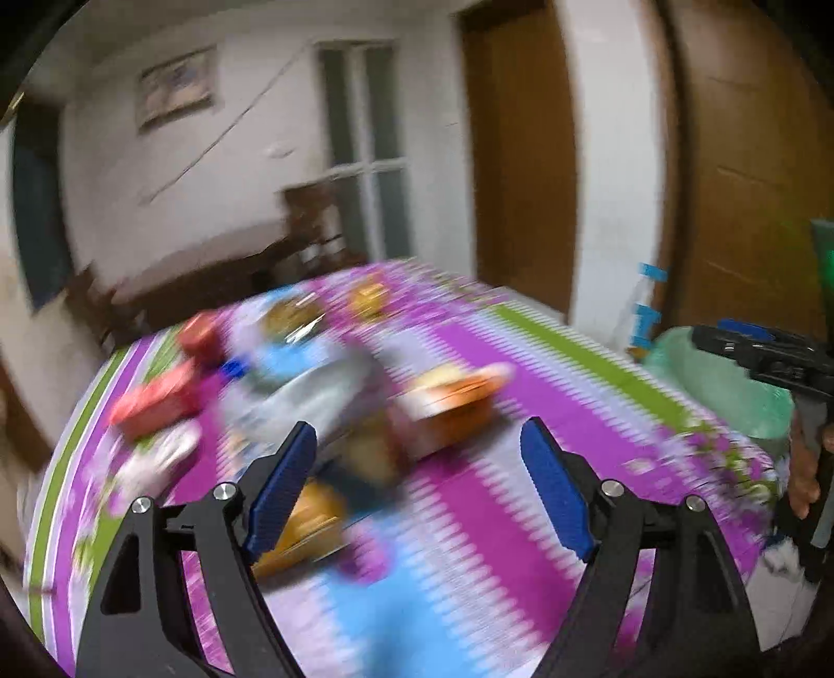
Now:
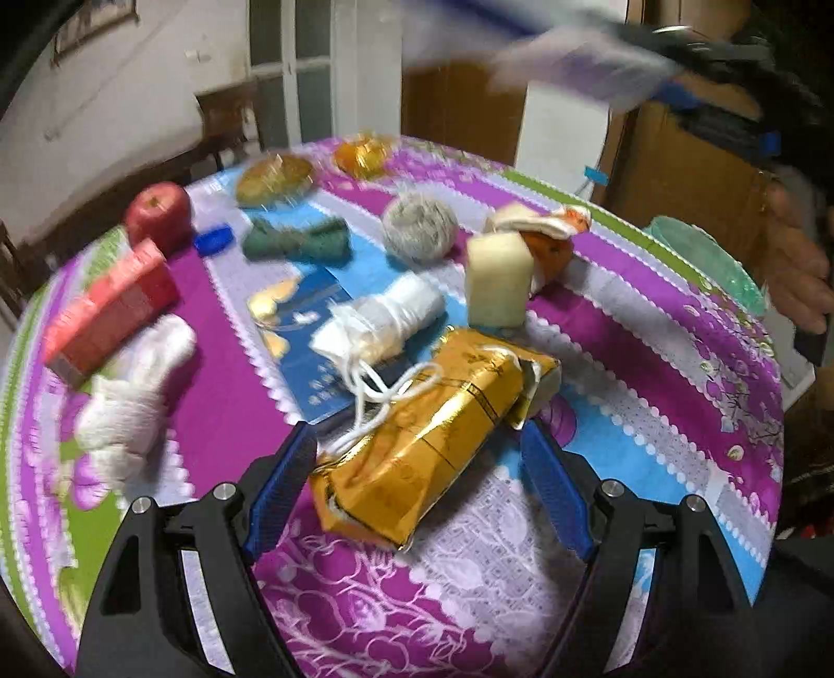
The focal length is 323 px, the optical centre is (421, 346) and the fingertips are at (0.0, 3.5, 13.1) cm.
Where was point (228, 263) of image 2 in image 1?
[235, 391]
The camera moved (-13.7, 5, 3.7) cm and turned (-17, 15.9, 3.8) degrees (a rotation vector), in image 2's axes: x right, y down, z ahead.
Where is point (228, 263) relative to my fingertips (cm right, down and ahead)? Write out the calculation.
In image 1: (235, 391)
Lens distortion: large, but it mostly cancels out here
Without the rotation = (235, 391) rotated by (17, -15.9, -3.8) degrees = (91, 312)
Shift in x = 91 − 228 = -137 px
Pixels from centre = 91 − 421 = -330 px
Depth = (focal length × move right − pixels from centre × move ahead) / shift = (323 × (-13.7) − (-330) × 3.7) / (-137) = (-4425.1 − (-1221)) / (-137) = -3204.1 / (-137) = 23.4 cm
Right of the camera ≈ -16.6 cm
Down from the camera ≈ -7.1 cm
Offset = (right, down, depth) − fingertips = (-16.6, -7.1, 23.4) − (0.0, 3.5, 13.1) = (-16.6, -10.6, 10.3) cm
If I closed now, would that point be between the fingertips? no
